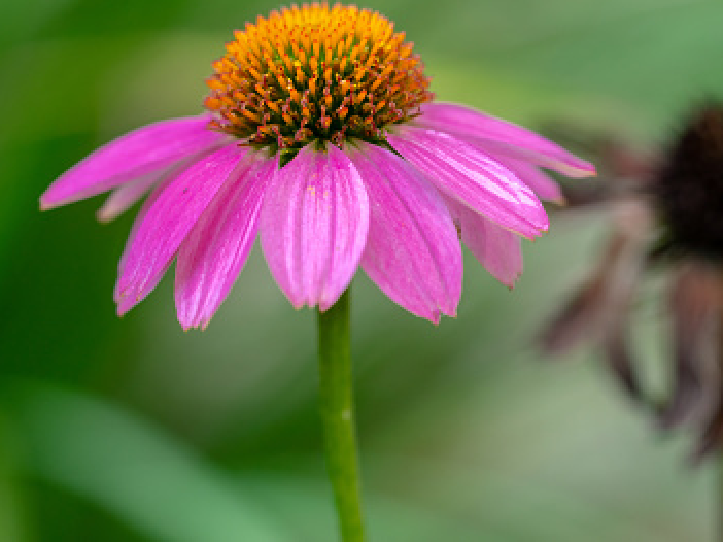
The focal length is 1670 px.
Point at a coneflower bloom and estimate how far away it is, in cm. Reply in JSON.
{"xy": [322, 174], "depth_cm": 22.8}
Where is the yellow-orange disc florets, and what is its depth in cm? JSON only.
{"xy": [316, 77], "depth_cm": 24.9}
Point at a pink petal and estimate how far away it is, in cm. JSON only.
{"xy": [132, 157], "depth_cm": 24.1}
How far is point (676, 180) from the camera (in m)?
0.332
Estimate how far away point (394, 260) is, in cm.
22.3
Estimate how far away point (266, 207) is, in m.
0.224
